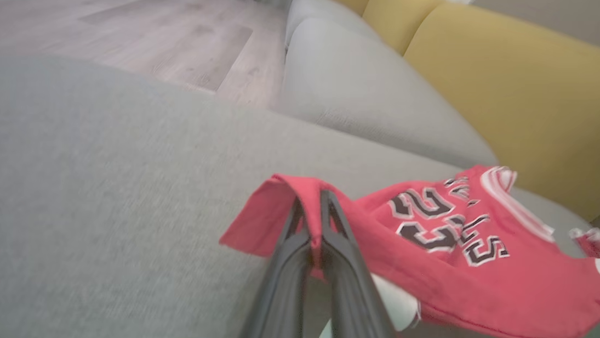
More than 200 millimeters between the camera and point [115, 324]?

no

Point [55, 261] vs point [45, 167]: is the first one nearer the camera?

yes

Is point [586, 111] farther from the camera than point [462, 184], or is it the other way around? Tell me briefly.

Point [586, 111] is farther.

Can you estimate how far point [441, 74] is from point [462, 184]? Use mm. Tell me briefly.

973 millimeters or so.

